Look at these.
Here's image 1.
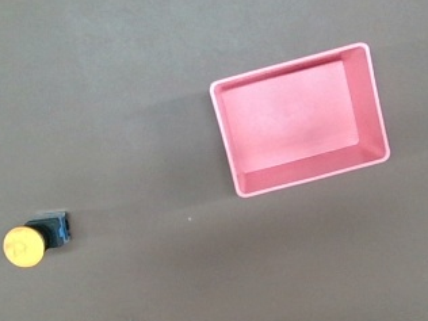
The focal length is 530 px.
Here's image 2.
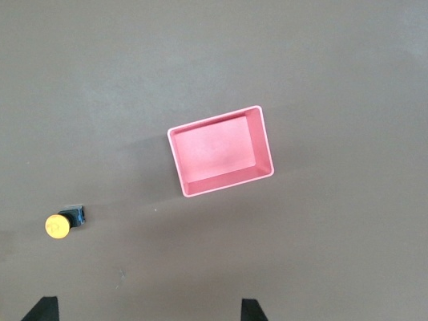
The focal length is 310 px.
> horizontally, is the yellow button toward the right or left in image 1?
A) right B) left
B) left
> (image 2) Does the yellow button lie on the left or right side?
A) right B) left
B) left
